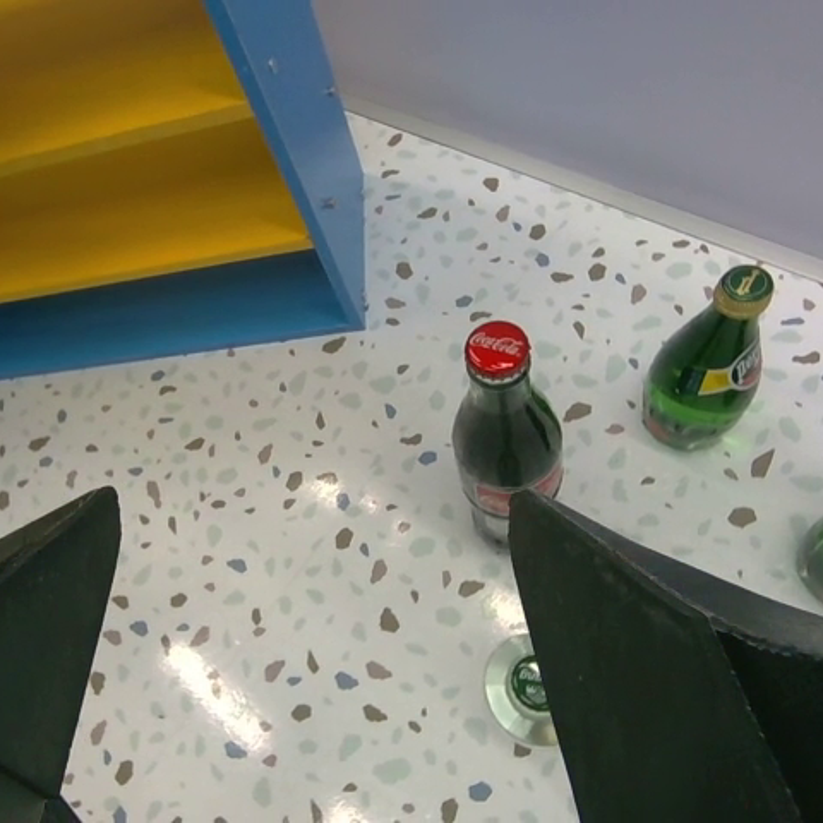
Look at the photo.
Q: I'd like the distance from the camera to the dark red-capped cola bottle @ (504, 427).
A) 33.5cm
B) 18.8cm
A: A
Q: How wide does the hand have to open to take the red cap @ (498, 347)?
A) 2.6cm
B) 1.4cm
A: A
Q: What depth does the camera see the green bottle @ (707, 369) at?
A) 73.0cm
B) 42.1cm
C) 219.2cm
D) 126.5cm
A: B
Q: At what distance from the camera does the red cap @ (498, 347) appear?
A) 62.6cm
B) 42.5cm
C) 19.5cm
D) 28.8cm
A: D
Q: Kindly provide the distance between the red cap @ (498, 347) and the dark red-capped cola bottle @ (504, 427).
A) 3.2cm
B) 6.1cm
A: B
